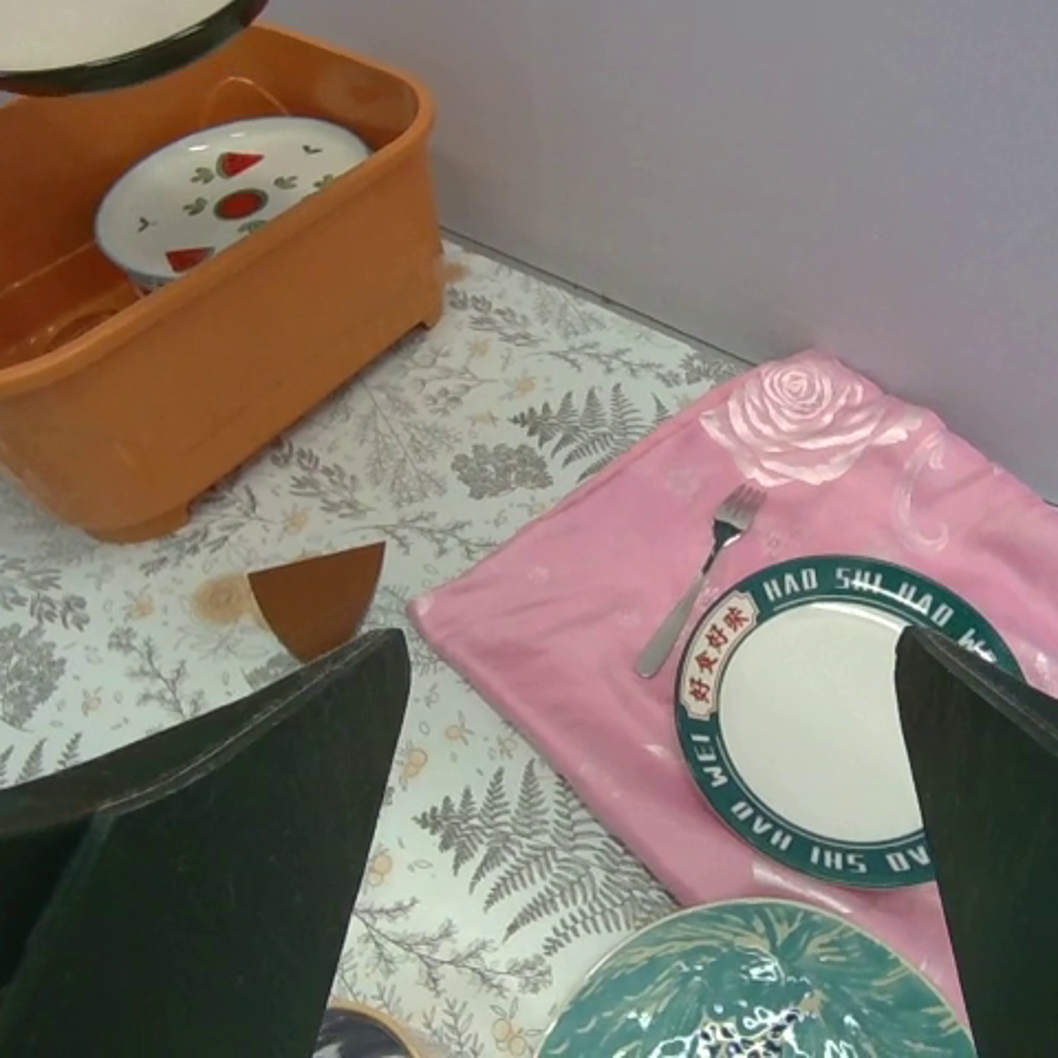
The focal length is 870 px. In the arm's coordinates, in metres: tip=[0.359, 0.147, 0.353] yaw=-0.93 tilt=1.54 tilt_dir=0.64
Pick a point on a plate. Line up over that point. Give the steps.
Plate: pixel (785, 693)
Where the gripper would land: (663, 1008)
Gap right in the picture ~ 0.071 m
Gap up in the picture ~ 0.163 m
Picture right, in the arm's axes = (cos(yaw), sin(yaw)) = (cos(-0.93), sin(-0.93)) = (0.598, -0.802)
Picture up, in the arm's axes = (-sin(yaw), cos(yaw)) = (0.802, 0.598)
Move = gap right * picture right + gap up * picture up = 0.071 * (0.598, -0.802) + 0.163 * (0.802, 0.598) = (0.173, 0.041) m
Target = tip + move = (0.359, 0.147) + (0.173, 0.041) = (0.532, 0.188) m
Distance to move = sqrt(0.173**2 + 0.041**2) = 0.178 m
Lined up before moving (within 0.02 m)? 0.178 >= 0.02, so no
